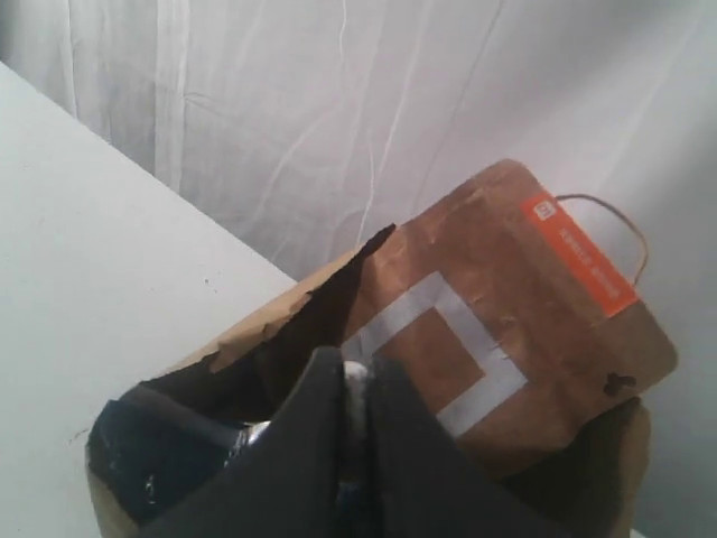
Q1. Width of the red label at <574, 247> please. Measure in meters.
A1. 0.016 m

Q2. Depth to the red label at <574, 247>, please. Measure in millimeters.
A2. 258 mm

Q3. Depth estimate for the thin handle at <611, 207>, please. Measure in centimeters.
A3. 49.8 cm

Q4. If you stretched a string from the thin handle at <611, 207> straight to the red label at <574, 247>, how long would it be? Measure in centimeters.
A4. 27.4 cm

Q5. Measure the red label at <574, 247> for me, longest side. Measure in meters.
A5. 0.064 m

